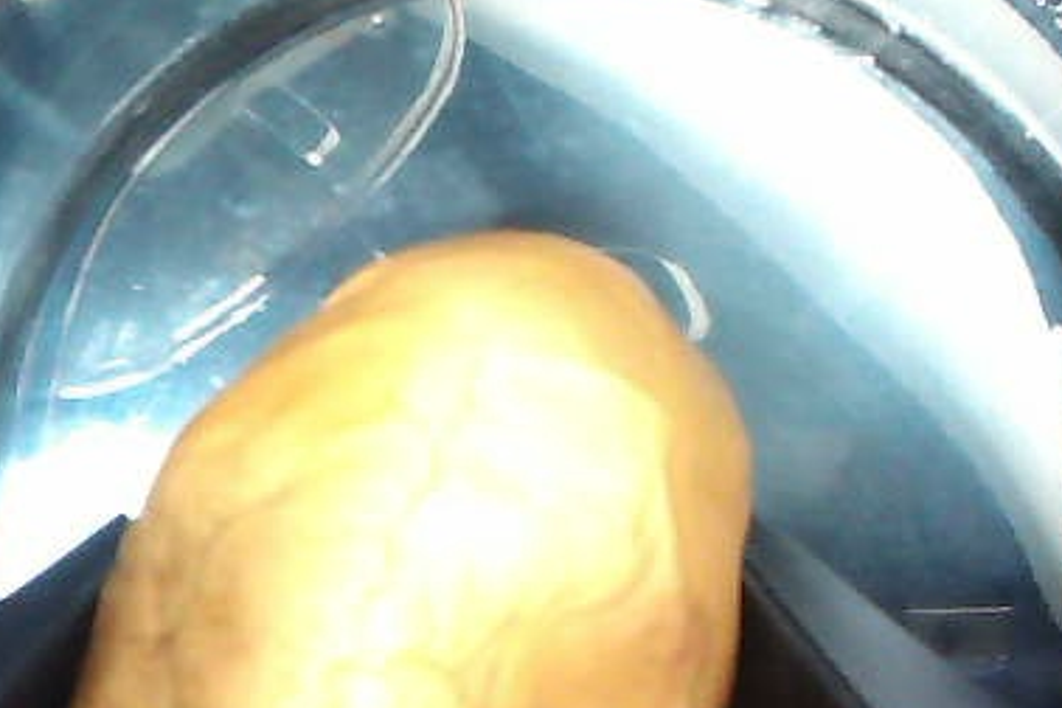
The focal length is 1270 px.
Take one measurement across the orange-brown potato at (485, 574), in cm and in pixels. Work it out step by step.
Actual size ~ 4.5 cm
Edges: (110, 574), (740, 574)
Size in pixels = 740 - 110 = 630 px
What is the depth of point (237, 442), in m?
0.084
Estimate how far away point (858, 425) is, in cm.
14.4
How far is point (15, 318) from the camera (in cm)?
15.4
